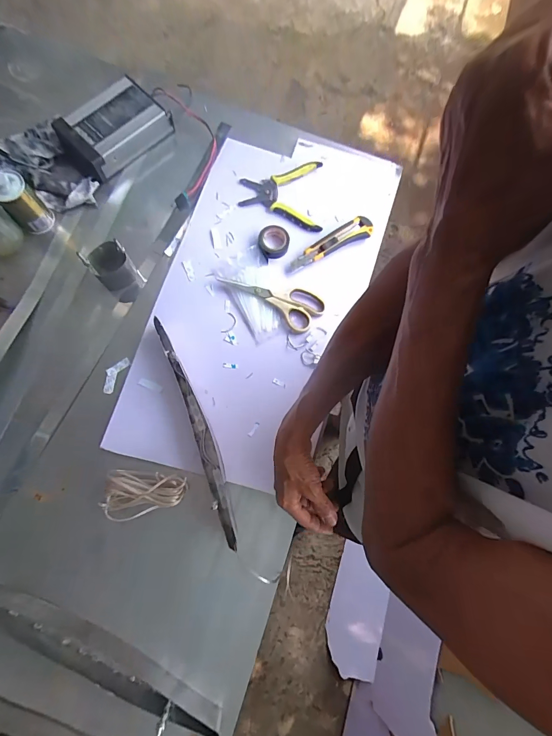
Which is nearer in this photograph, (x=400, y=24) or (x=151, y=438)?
(x=151, y=438)

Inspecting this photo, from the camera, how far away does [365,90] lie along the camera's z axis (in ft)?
5.644

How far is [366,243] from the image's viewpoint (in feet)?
2.042

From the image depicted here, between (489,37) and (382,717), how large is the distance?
3.055 metres

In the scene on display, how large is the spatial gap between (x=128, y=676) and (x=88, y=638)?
75 mm

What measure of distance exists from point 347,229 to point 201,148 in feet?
1.113

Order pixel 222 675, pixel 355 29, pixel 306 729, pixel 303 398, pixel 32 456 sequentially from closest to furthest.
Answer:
pixel 303 398 < pixel 222 675 < pixel 32 456 < pixel 306 729 < pixel 355 29

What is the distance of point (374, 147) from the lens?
1.622 metres

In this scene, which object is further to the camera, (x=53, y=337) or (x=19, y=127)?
(x=19, y=127)

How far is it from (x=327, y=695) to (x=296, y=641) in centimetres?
19.0

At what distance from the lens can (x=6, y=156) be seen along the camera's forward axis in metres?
0.626

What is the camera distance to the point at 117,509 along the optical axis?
19.38 inches

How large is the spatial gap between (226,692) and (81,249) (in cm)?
79.5

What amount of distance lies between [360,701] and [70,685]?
1017mm

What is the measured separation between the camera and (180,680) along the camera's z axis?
47.9cm

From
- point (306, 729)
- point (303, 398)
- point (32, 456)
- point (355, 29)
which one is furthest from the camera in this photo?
point (355, 29)

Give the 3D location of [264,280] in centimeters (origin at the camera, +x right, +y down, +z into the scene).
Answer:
(-2.0, -15.2, 60.1)

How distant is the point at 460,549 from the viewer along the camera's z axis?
0.212 meters

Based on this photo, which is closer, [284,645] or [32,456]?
[32,456]

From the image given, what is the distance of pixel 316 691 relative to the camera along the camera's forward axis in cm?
114.1

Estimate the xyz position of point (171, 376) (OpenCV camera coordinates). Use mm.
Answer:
(-166, 13, 548)

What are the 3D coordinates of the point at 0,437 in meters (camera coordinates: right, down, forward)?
(-0.434, 0.110, 0.543)

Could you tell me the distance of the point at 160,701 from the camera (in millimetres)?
442
